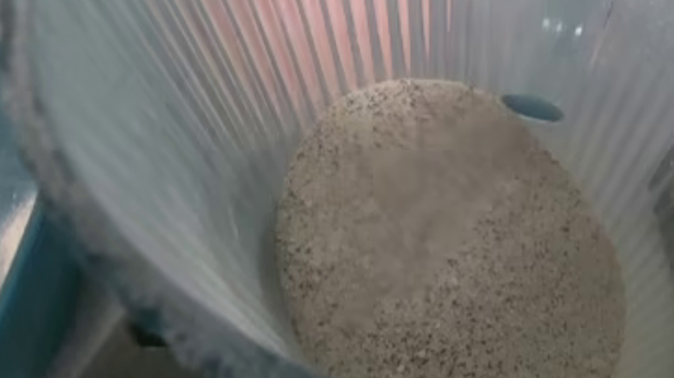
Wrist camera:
Question: Range to the point at (x=10, y=201)? No need to be exact.
Answer: Around 373 millimeters

Question: How much distance separates the camera from the point at (x=17, y=175)? No need to be exact.
Answer: Around 378 millimeters

Question: Could you estimate how far the point at (x=36, y=256) is from the camera? No need to be exact.
Answer: Around 278 millimeters

Question: Please verify whether the lens is less than 680 millimeters from the point at (x=86, y=302).
Answer: Yes

Question: So is the point at (x=17, y=234) further from the camera than 540 millimeters, would you say?
Answer: No

Question: Measure the straight-line distance from the point at (x=17, y=175) to the point at (x=17, y=234). No need to be exact.
Answer: Around 37 millimeters

Question: Give an estimate of the distance between the point at (x=10, y=201) and the point at (x=86, y=302). No need to be exact.
Answer: Around 79 millimeters

